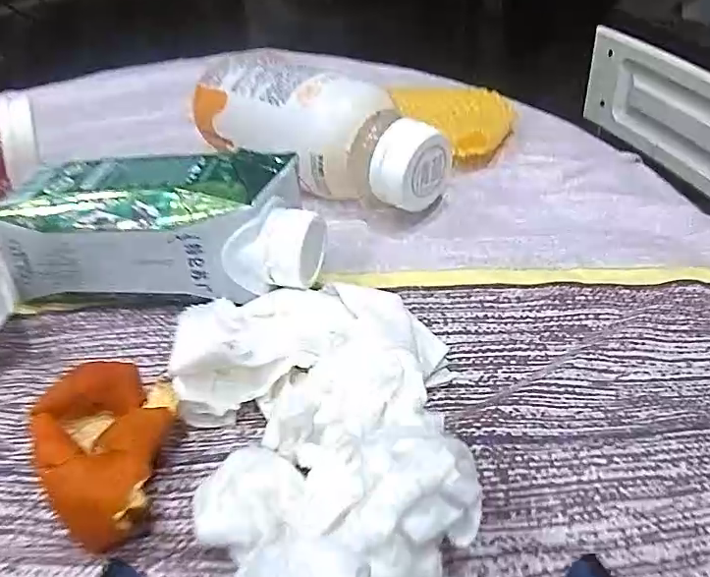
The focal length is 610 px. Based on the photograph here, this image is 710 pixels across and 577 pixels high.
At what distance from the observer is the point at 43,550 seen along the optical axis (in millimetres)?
144

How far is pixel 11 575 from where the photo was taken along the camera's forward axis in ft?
0.448

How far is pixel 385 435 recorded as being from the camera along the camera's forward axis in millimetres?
138

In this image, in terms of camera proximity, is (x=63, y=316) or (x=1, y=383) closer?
(x=1, y=383)

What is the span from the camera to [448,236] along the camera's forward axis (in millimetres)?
270

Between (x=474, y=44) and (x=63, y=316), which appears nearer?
(x=63, y=316)

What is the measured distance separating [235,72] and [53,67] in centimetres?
138.9

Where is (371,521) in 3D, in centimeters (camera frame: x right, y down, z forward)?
(0.3, 4.7, 11.7)

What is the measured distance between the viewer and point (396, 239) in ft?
0.876

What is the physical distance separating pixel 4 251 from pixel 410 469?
18.9 centimetres

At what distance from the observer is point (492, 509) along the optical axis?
0.513 feet

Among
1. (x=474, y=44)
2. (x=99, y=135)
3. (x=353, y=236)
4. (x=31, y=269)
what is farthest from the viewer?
(x=474, y=44)

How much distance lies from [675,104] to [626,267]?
551mm

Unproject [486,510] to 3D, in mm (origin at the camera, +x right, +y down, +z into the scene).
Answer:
(37, 60, 156)

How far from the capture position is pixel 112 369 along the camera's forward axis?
182 millimetres

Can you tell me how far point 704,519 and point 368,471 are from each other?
107mm

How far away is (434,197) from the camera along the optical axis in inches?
10.91
